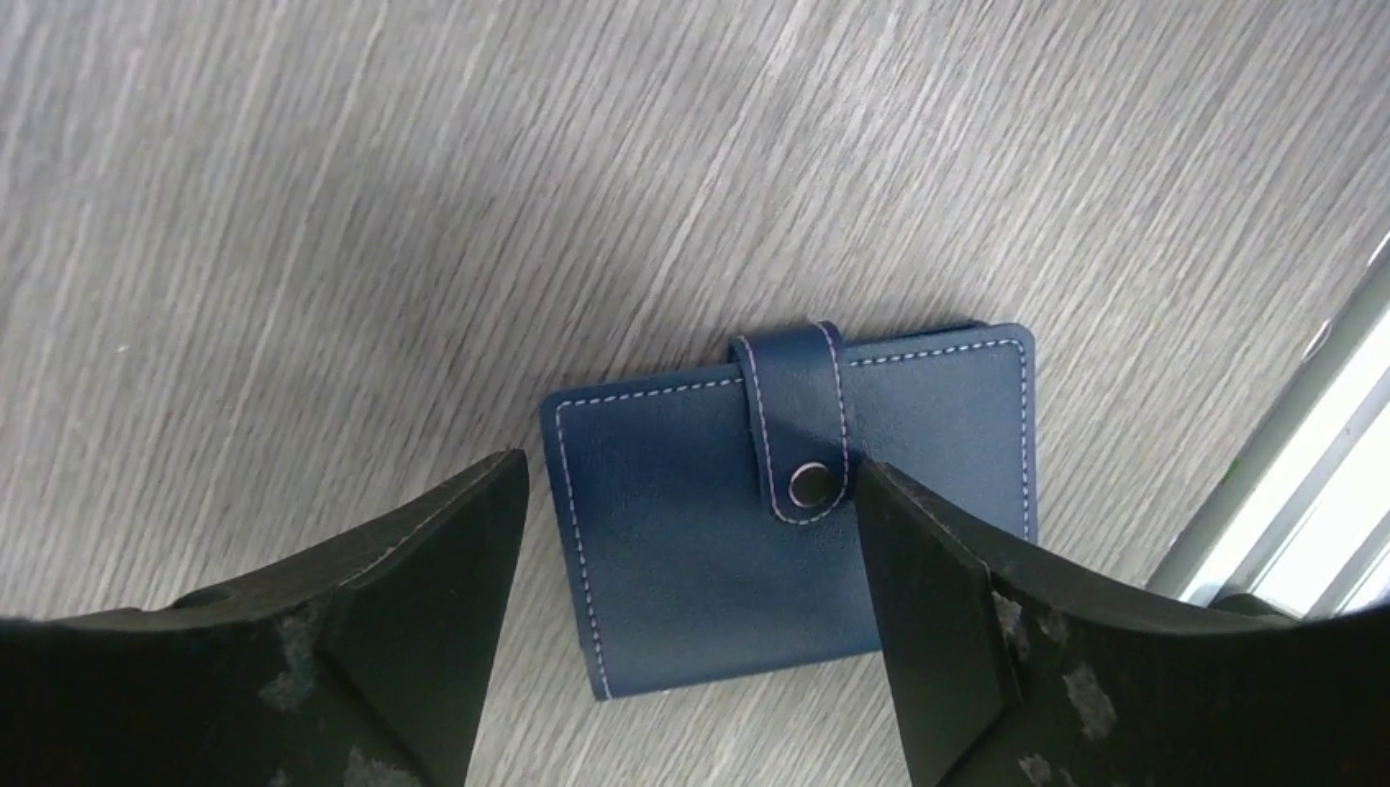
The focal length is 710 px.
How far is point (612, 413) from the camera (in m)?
0.14
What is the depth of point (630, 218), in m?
0.15
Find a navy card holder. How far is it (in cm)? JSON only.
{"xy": [702, 458], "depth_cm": 14.6}
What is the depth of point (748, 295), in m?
0.16
